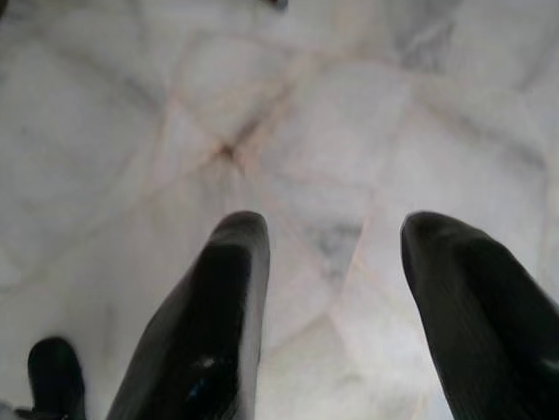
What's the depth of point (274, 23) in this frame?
78.0 centimetres.
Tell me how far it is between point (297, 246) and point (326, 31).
42.9 centimetres.
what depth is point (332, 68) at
75.5 centimetres.
